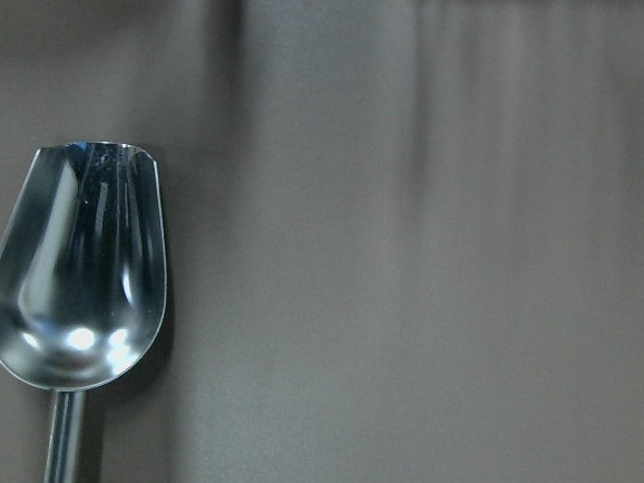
[request] What's the distance between the spot at <530, 112> and the spot at <94, 376> (cm)? Tell me briefly.
[reply] The spot at <530, 112> and the spot at <94, 376> sit about 32.2 cm from each other.
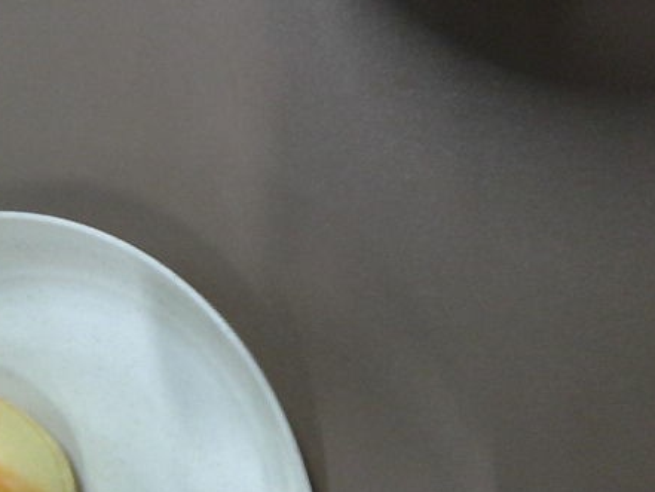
[request] What's the distance between the spot at <178, 183> and the spot at <578, 442> (cm)? Tell me briefly.
[reply] The spot at <178, 183> and the spot at <578, 442> sit about 13.6 cm from each other.
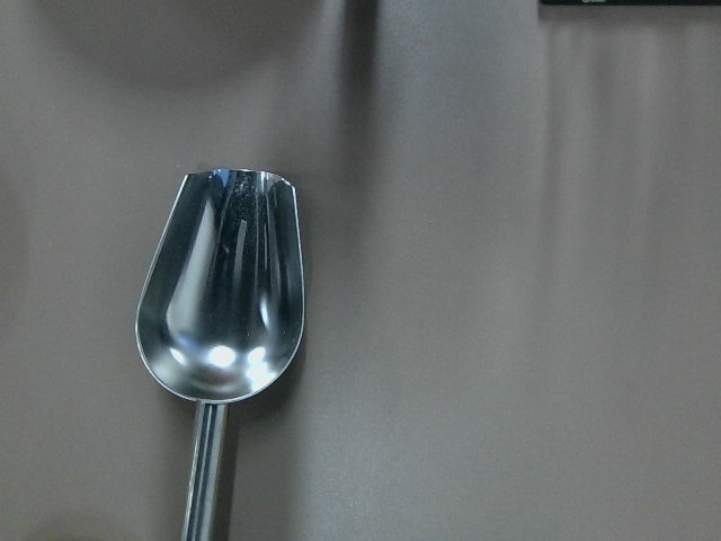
[request] What's the distance between the spot at <36, 203> and the spot at <623, 98> (cm)? Tell me briefly.
[reply] The spot at <36, 203> and the spot at <623, 98> sit about 39.6 cm from each other.
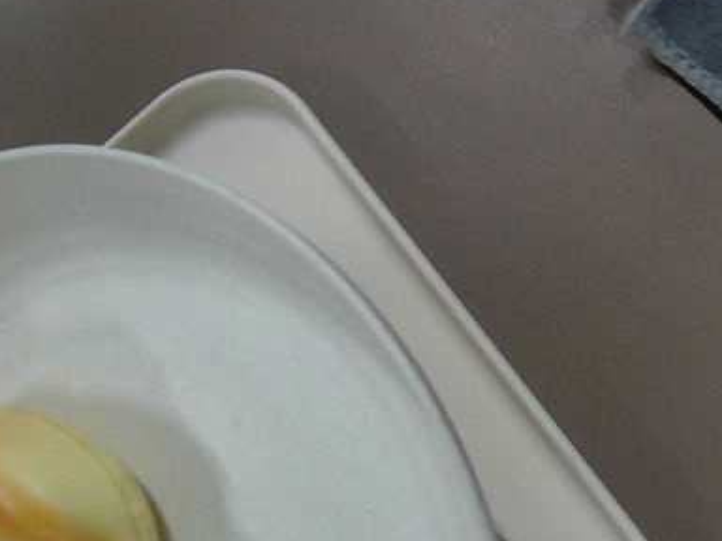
[request] What's the distance between the spot at <619, 295> and the spot at <433, 76> (cm)? Tell me briefly.
[reply] The spot at <619, 295> and the spot at <433, 76> sit about 8.6 cm from each other.
